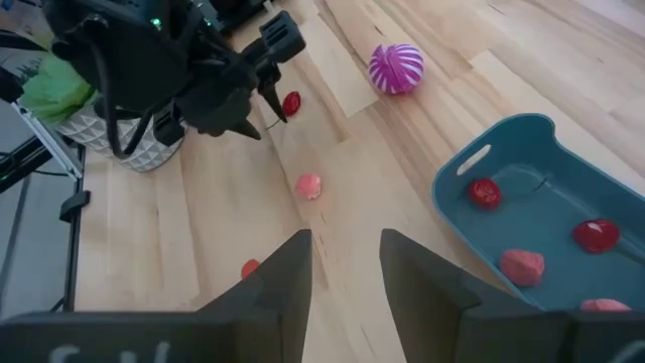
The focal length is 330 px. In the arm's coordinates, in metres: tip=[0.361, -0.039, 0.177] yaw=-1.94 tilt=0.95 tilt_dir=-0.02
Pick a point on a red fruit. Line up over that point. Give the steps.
Red fruit: at (597, 232)
Where the gripper would land: (436, 312)
Offset right in the image: about 0.115 m
Offset up in the image: about 0.043 m
Image right, in the arm's axes = (cos(yaw), sin(yaw)) = (cos(-1.94), sin(-1.94)) = (-0.361, -0.933)
Image up, in the arm's axes = (-sin(yaw), cos(yaw)) = (0.933, -0.361)
Move = offset right * image right + offset up * image up = 0.115 * (-0.361, -0.933) + 0.043 * (0.933, -0.361) = (-0.001, -0.123) m
Goal = tip + move = (0.361, -0.039) + (-0.001, -0.123) = (0.360, -0.162) m
Length of the move = sqrt((-0.001)^2 + (-0.123)^2) = 0.123 m
Already lined up (within 0.02 m)? 0.123 >= 0.02, so no
